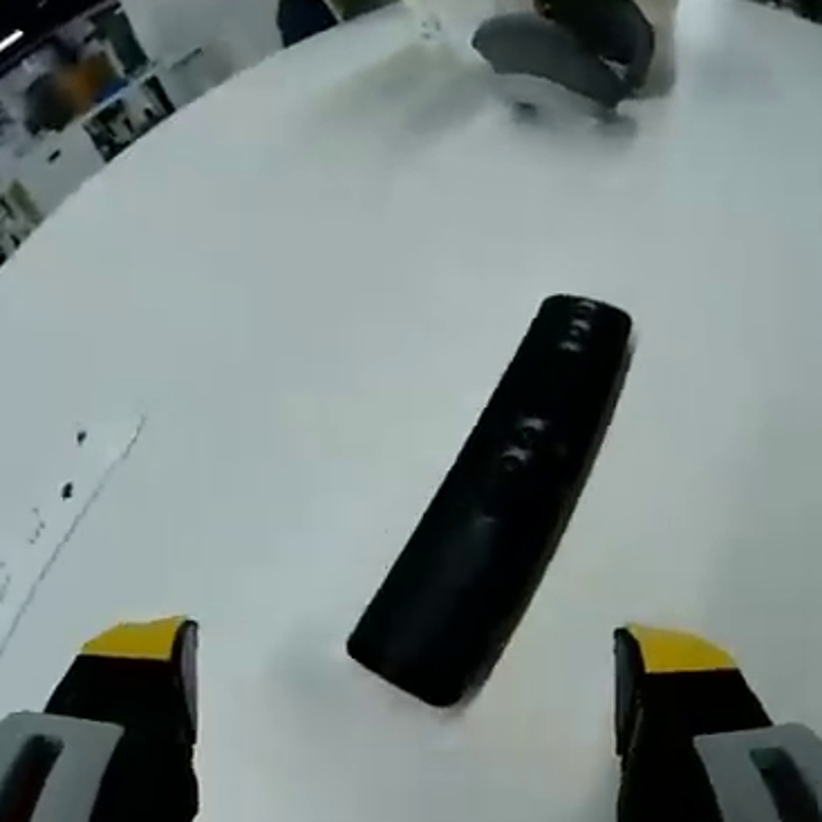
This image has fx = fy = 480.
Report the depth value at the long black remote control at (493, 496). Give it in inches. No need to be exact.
Around 6 inches
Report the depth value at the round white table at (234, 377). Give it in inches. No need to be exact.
Around 9 inches
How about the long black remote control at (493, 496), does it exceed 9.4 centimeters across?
No
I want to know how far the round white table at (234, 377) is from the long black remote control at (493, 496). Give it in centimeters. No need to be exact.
Around 14 centimeters
